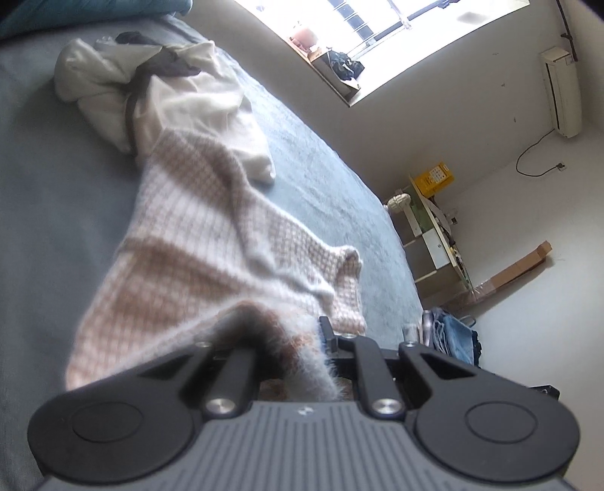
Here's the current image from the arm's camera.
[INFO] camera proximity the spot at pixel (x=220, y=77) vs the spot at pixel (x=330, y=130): spot at pixel (x=220, y=77)
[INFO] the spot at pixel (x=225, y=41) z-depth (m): 1.32
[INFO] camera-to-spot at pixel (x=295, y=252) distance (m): 0.48
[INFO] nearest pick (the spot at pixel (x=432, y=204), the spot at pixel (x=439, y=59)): spot at pixel (x=439, y=59)
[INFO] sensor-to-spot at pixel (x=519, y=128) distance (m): 1.80
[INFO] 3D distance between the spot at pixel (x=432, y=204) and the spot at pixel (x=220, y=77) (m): 1.95
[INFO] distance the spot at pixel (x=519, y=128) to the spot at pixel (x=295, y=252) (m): 2.65
